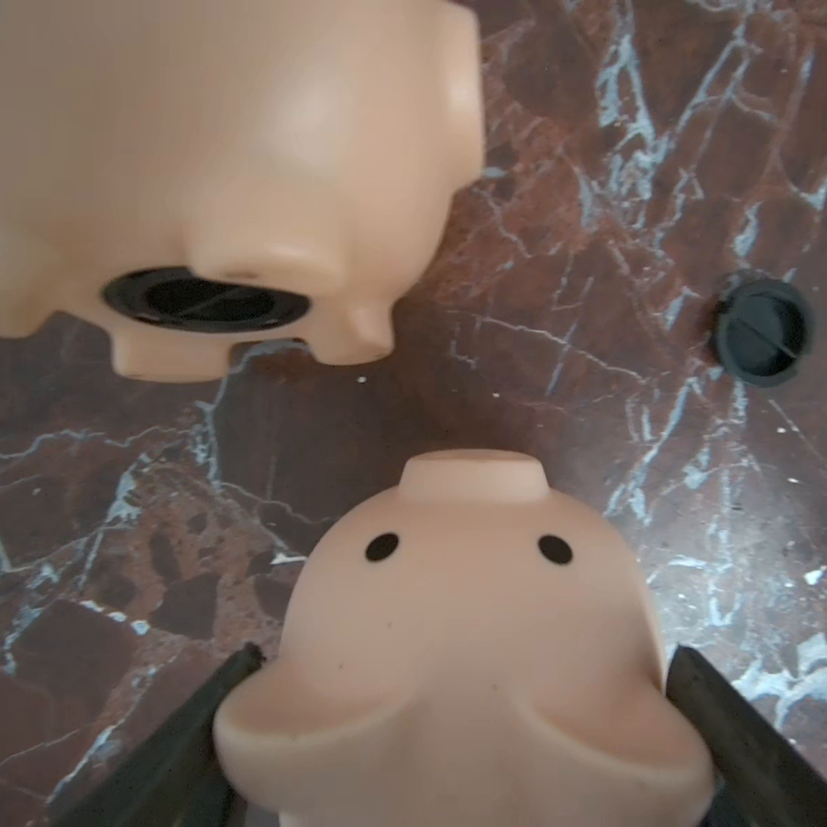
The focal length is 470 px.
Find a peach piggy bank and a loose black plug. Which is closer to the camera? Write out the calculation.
Peach piggy bank: pixel (474, 615), depth ≈ 8.5 cm
Loose black plug: pixel (762, 334), depth ≈ 16.9 cm
Depths: 8.5 < 16.9
Closer to the camera: peach piggy bank
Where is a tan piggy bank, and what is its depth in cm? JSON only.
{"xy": [179, 144], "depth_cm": 7.3}
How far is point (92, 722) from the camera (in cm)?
18.4
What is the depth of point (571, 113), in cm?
16.7
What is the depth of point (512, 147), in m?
0.168
